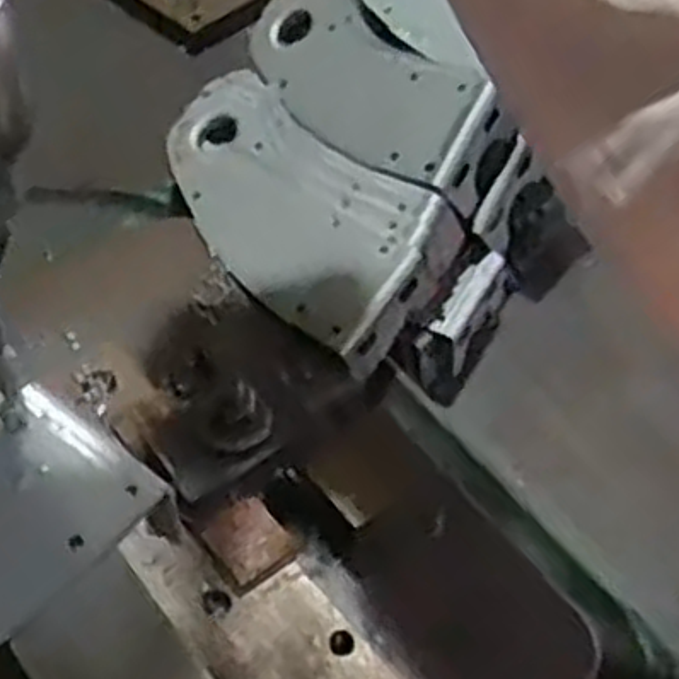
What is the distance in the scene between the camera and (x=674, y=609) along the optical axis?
538 mm

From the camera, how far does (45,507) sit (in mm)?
333

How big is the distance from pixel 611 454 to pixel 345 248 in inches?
6.64

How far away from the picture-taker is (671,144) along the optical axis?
0.249 meters

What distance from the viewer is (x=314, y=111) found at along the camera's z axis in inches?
23.57

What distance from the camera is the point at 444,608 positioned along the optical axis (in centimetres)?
46.4

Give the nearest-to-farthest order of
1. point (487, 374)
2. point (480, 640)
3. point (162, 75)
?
point (480, 640), point (487, 374), point (162, 75)

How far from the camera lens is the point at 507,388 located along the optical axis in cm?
59.2

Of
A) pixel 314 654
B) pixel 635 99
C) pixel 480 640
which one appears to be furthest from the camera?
pixel 480 640

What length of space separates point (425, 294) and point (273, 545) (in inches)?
6.32

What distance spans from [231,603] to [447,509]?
4.02 inches

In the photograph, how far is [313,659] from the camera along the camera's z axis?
1.354 feet

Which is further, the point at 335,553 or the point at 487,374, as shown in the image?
the point at 487,374

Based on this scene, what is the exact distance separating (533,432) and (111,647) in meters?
0.318

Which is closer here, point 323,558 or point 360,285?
point 323,558

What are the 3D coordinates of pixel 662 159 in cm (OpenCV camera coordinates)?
(7.2, -4.0, 25.2)

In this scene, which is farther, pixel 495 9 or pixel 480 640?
pixel 480 640

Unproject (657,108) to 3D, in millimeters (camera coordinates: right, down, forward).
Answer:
(70, -51, 248)

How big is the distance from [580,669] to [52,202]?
35.6cm

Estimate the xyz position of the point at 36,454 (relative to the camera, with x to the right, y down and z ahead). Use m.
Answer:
(-0.093, 0.035, 0.343)

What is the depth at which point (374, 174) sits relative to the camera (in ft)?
1.817

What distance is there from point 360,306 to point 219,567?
0.142m

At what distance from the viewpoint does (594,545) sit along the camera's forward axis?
1.834 feet
